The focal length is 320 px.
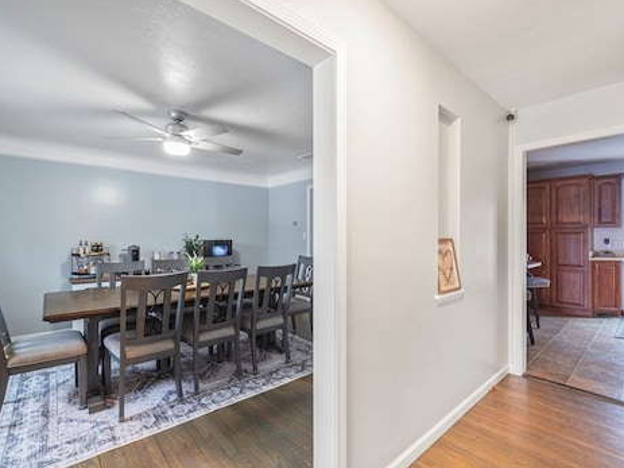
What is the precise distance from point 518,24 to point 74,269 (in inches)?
209

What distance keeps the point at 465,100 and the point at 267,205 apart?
15.4ft

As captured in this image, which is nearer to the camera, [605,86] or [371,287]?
[371,287]

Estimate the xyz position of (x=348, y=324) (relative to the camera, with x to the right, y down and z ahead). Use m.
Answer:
(0.17, 0.42, 1.51)

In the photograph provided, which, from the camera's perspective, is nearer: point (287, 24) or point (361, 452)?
point (287, 24)

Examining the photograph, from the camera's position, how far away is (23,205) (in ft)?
13.0

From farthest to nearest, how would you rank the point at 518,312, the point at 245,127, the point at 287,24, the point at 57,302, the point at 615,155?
the point at 615,155 > the point at 245,127 > the point at 518,312 > the point at 57,302 > the point at 287,24

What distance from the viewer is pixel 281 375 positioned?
303 cm

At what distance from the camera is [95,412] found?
2342 millimetres

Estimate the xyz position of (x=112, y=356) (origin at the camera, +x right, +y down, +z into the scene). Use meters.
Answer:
(-1.55, 0.95, 2.43)

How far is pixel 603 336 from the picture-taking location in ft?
14.1

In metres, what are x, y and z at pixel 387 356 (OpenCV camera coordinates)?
(0.40, 0.66, 1.74)

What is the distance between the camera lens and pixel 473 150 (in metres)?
2.59

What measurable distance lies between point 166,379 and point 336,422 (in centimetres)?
212

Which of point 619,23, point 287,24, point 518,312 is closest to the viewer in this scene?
point 287,24

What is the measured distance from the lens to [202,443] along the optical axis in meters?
2.03

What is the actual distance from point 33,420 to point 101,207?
10.2ft

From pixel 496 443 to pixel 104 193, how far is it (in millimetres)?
5277

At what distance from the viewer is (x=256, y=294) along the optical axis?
3020 mm

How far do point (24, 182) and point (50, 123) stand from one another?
1.14 m

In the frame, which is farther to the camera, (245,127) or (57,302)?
(245,127)

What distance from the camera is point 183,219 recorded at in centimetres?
547

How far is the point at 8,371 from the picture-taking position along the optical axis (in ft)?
6.94
